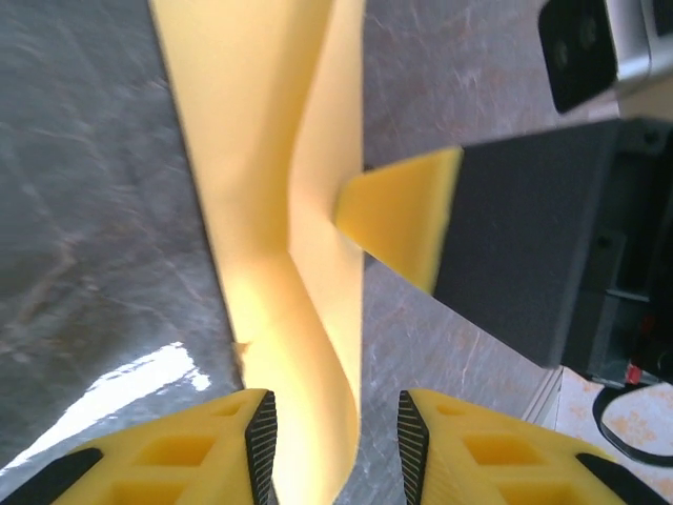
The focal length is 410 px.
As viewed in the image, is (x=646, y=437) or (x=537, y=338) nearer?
(x=537, y=338)

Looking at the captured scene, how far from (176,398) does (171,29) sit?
9.4 cm

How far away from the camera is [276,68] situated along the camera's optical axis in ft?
0.395

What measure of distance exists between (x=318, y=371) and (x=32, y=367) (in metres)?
0.091

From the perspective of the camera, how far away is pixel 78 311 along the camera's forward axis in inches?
3.55

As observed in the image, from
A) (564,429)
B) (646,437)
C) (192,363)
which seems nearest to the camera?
(192,363)

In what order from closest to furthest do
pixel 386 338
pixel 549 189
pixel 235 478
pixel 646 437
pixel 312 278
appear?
pixel 235 478
pixel 549 189
pixel 312 278
pixel 386 338
pixel 646 437

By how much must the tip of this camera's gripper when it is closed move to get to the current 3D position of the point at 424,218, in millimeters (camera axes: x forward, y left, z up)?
(7, -21, 43)

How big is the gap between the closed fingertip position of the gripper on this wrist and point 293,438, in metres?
0.070

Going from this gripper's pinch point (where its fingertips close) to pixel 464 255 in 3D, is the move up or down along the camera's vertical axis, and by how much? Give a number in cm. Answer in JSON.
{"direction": "up", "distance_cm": 3.4}

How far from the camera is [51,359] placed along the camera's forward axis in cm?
8.8

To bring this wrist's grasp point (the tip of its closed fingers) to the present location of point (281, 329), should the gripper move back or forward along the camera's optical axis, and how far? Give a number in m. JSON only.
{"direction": "forward", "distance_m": 0.043}

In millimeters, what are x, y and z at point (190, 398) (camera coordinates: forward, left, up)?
(117, 40, -41)

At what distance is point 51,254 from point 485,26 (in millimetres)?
239

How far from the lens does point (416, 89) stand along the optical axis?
18.3 centimetres

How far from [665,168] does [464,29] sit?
0.145 meters

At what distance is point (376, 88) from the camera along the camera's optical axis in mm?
161

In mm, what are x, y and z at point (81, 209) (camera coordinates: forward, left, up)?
(88, 53, 9)

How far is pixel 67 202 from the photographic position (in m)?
0.085

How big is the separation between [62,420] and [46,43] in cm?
7.9

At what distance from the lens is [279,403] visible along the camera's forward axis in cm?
14.4

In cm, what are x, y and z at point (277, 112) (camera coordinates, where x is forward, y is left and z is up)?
(12.3, 1.6, 4.2)

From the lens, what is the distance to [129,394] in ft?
0.337

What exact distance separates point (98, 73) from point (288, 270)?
0.075 meters

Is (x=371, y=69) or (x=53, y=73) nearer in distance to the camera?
(x=53, y=73)

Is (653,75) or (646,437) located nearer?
(653,75)

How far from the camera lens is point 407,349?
0.216 m
